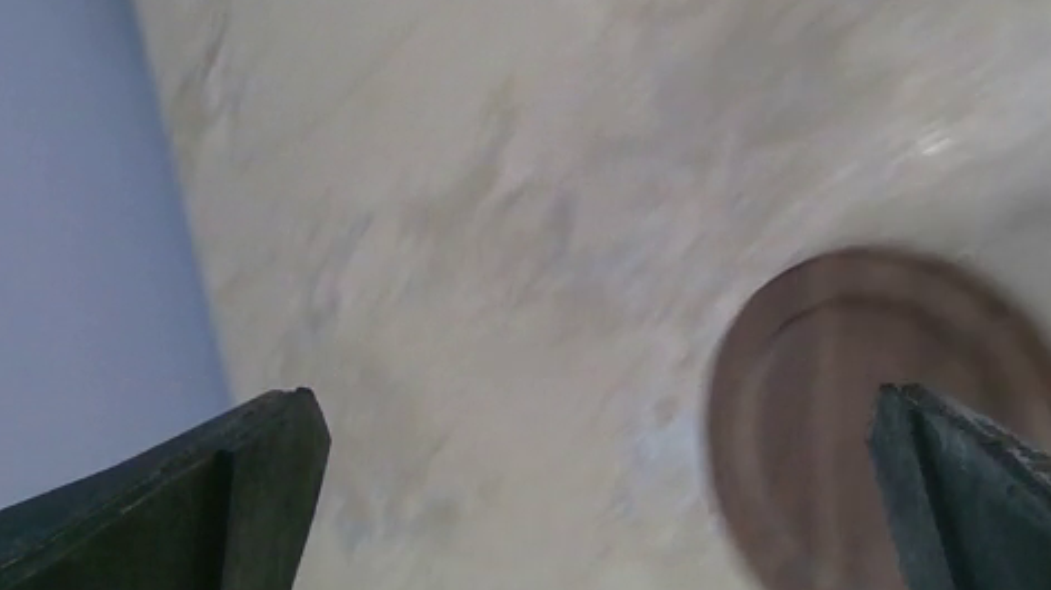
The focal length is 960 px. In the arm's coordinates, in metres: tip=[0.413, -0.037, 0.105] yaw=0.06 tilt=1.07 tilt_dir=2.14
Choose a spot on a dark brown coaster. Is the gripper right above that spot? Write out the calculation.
Dark brown coaster: at (876, 315)
Going straight down, the gripper lands at: (860, 372)
Gap right in the image ≈ 0.004 m
Gap up in the image ≈ 0.013 m
Image right, in the arm's axes = (cos(yaw), sin(yaw)) = (cos(0.06), sin(0.06)) = (0.998, 0.060)
Image up, in the arm's axes = (-sin(yaw), cos(yaw)) = (-0.060, 0.998)
Move = gap right * image right + gap up * image up = 0.004 * (0.998, 0.060) + 0.013 * (-0.060, 0.998) = (0.003, 0.013) m
Goal = tip + move = (0.413, -0.037) + (0.003, 0.013) = (0.416, -0.024) m
Length of the move = sqrt(0.003^2 + 0.013^2) = 0.013 m
Lined up (within 0.02 m)? 0.013 < 0.02, so yes
